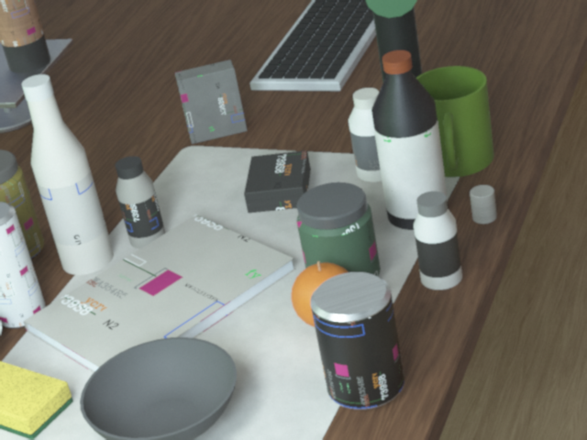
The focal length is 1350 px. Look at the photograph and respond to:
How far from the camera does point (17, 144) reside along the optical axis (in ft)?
6.05

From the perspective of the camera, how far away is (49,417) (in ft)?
4.30

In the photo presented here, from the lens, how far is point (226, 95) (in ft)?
5.69

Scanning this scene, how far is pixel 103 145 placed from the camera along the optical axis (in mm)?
1800

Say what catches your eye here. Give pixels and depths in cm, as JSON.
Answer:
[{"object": "cylinder", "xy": [483, 204], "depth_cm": 147.5}, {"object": "box", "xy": [277, 181], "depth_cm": 158.6}]

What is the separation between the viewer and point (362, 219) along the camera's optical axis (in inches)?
54.44

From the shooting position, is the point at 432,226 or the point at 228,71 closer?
the point at 432,226

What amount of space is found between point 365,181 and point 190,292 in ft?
0.93

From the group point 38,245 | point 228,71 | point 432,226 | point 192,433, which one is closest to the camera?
point 192,433

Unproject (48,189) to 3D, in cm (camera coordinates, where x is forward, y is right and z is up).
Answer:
(147.9, -26.8, 3.4)

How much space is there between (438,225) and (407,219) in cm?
13.5

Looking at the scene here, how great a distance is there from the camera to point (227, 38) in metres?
2.03

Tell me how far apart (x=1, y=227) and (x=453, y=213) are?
0.50 metres

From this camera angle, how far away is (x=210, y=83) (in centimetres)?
172.3

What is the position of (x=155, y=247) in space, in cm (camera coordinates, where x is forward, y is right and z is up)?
(153.1, -15.6, -3.1)

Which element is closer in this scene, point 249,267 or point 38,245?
point 249,267

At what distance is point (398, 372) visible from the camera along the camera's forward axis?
1253mm

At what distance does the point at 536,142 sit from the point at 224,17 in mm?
660
